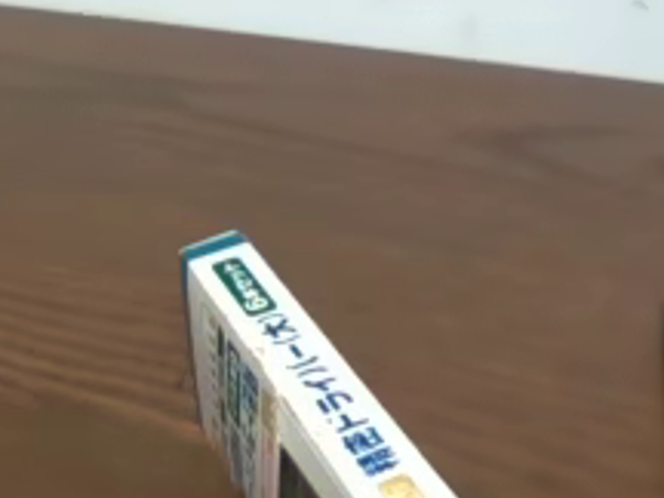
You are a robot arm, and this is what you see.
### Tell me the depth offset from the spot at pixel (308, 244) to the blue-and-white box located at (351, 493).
-0.221 metres

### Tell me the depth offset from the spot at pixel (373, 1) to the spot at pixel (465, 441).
-0.263 metres

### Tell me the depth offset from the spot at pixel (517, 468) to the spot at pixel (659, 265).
0.108 metres

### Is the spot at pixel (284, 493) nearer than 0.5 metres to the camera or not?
yes

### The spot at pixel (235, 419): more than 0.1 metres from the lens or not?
yes

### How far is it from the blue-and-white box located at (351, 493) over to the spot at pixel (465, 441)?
0.134 metres

